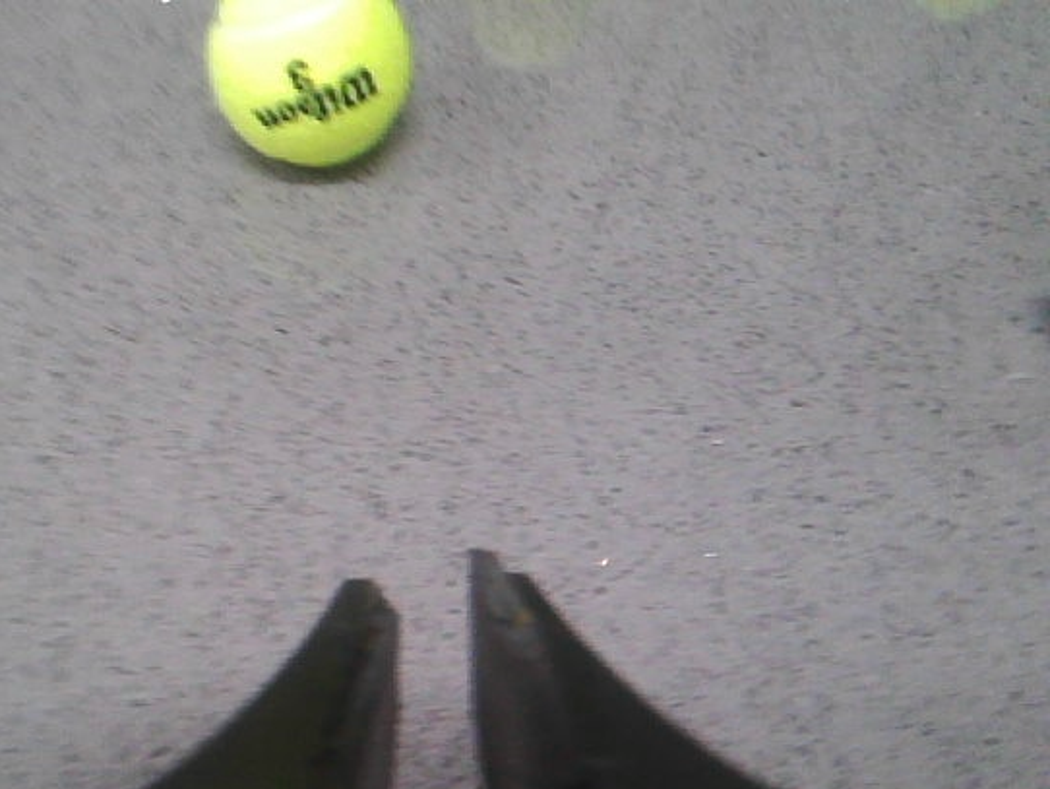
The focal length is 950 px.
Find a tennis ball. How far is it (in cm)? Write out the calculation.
Pixel: (310, 76)
Edge pixels: (210, 83), (409, 83)
Size in pixels = 409 − 210 = 199 px
Actual size ≈ 6.9 cm
Depth = focal length × actual size / size in pixels = 950 × 6.9 / 199 = 32.9 cm
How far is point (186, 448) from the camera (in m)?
0.29
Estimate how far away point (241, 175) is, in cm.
35.3
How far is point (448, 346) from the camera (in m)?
0.31
